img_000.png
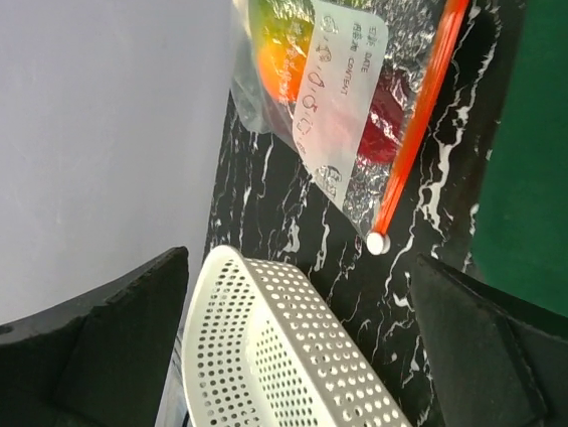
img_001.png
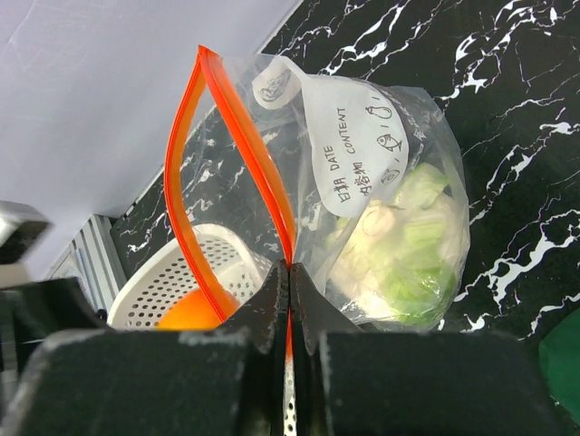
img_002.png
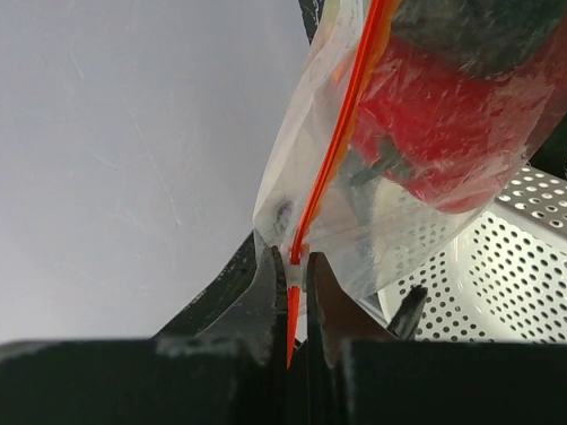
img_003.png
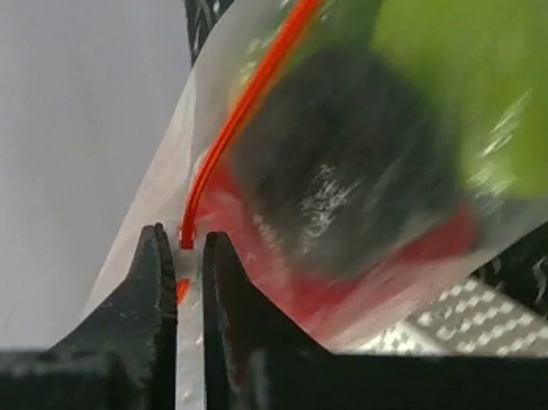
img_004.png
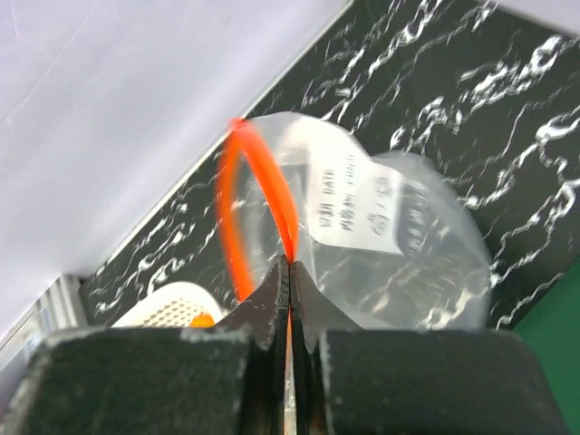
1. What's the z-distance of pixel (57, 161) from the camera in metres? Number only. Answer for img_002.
0.499
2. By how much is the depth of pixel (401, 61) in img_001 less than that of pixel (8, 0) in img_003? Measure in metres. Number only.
0.128
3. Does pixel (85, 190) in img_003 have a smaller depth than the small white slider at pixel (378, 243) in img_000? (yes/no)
no
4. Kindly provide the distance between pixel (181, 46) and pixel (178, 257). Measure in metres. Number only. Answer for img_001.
0.294
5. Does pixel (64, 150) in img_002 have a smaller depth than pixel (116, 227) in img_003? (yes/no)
yes
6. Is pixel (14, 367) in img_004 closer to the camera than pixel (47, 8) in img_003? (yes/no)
no
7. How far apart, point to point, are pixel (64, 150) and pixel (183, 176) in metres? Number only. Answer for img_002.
0.137
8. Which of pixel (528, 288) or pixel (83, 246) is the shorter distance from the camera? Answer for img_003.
pixel (528, 288)
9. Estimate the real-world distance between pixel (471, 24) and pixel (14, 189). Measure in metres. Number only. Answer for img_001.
0.632
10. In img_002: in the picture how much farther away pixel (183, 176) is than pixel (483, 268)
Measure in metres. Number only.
0.163
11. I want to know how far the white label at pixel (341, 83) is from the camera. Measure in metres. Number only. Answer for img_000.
0.266
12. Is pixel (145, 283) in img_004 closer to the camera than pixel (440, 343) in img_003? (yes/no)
no
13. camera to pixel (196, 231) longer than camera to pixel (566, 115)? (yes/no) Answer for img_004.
yes
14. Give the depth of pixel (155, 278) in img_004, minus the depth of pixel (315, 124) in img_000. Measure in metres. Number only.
0.253
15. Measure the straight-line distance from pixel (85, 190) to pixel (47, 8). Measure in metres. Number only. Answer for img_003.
0.184
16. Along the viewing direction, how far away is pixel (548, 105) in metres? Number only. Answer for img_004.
0.357
